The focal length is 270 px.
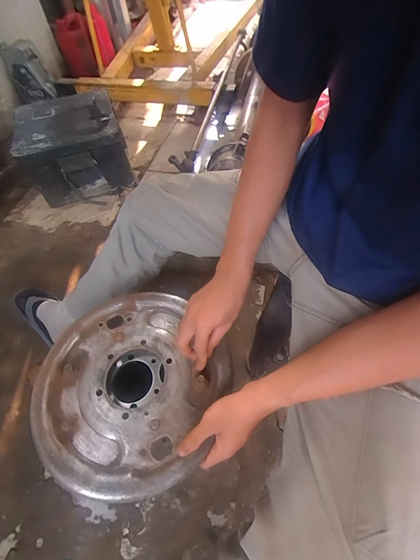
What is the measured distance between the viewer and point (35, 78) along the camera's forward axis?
4.206 ft

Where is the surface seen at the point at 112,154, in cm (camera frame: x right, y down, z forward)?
(-36.3, -46.6, 101.0)

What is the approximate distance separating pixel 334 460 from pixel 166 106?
5.507 feet

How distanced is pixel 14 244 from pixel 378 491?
3.800ft

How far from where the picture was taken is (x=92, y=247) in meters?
0.930

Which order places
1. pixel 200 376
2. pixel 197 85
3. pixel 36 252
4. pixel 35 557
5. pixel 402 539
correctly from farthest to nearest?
1. pixel 197 85
2. pixel 36 252
3. pixel 35 557
4. pixel 200 376
5. pixel 402 539

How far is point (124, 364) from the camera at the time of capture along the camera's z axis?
1.492ft

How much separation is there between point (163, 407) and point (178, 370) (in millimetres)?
57

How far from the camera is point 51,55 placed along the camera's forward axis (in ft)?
4.715

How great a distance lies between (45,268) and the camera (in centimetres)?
87.6

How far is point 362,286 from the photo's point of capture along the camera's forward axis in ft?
1.002

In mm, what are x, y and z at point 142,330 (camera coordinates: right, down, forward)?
(-117, 89, 462)

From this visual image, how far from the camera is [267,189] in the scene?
367 millimetres

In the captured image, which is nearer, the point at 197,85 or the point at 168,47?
the point at 197,85

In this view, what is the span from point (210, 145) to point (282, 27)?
1234 millimetres

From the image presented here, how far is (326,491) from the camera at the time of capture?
260mm

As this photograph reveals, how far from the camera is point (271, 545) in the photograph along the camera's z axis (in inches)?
10.85

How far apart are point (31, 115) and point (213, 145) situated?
79.8 centimetres

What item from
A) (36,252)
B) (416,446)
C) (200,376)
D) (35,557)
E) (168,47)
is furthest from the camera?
(168,47)

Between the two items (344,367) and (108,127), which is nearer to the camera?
(344,367)

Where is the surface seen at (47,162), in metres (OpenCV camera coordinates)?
(-0.557, -0.404, 0.932)

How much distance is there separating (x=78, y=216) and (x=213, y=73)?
110.8 cm
